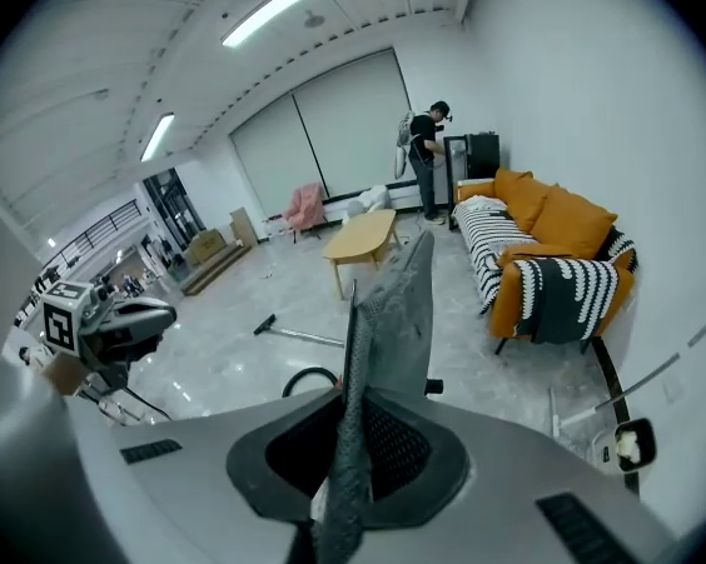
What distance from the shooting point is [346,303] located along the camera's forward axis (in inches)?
63.43

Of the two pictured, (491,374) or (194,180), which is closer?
(491,374)

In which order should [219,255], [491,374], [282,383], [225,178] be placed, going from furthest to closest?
[219,255] → [225,178] → [282,383] → [491,374]

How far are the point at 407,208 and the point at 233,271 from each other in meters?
3.472

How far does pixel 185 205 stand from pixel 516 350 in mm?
6977

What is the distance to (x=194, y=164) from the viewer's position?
11.603ft

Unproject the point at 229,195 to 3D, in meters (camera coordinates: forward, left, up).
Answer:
(3.914, 2.925, 2.128)

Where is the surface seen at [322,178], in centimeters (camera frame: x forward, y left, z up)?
(336.9, 56.7, 197.3)

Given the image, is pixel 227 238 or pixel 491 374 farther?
pixel 227 238

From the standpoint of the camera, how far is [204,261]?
412.3 cm

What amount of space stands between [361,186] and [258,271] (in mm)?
2320

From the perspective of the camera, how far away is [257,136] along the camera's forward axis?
307.8 centimetres

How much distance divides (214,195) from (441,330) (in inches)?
219.21

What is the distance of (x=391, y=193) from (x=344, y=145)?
3.776 feet

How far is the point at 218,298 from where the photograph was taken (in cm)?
261.9

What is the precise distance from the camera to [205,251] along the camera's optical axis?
4.183m

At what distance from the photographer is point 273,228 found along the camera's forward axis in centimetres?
394.5

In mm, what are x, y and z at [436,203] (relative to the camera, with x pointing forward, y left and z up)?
(2818, -1320, 1271)

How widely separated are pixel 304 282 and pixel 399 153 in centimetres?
198.7

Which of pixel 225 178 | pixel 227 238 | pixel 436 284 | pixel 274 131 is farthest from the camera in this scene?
pixel 227 238

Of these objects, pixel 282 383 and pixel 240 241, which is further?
pixel 240 241

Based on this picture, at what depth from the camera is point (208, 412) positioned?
3.343ft

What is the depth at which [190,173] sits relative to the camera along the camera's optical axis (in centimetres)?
370.9
